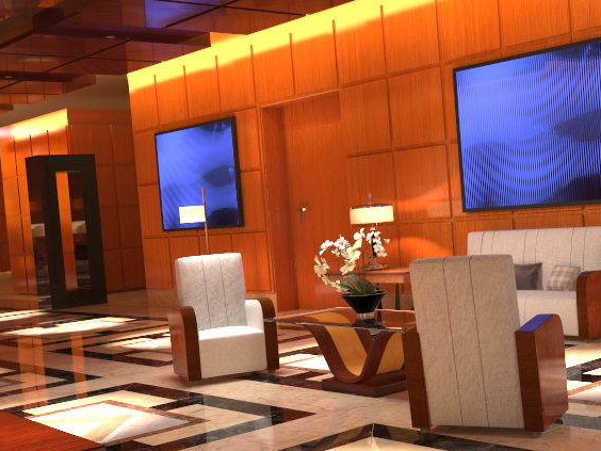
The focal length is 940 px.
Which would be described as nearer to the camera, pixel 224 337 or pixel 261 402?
pixel 261 402

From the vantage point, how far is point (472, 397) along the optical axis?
4902 millimetres

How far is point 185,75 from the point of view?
43.9 ft

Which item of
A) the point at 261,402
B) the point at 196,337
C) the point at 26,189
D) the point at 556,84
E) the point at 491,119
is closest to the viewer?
the point at 261,402

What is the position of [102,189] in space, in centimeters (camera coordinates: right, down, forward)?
(-374, -68, 1820)

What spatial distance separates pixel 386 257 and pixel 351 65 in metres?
2.21

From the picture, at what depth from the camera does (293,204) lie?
12.3 meters

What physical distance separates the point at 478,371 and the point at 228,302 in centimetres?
325

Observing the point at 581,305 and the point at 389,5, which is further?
the point at 389,5

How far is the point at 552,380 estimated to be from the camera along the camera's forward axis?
16.1 ft

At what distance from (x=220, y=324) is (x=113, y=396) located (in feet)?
3.45

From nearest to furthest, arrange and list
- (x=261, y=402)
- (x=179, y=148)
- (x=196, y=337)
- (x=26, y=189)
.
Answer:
(x=261, y=402), (x=196, y=337), (x=179, y=148), (x=26, y=189)

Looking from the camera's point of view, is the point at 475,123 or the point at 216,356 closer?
the point at 216,356

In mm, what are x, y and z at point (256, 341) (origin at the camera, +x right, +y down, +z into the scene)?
(-343, 907, 7375)

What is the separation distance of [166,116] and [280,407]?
8393 millimetres

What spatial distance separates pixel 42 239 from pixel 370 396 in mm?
10368

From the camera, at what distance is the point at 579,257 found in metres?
8.15

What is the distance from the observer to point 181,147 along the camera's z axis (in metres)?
13.5

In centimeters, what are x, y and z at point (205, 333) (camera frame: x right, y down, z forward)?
(-74, 84, 738)

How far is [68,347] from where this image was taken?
1035 cm

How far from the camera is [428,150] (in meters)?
9.88

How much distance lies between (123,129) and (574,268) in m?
12.1

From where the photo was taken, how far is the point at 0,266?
26.8 meters
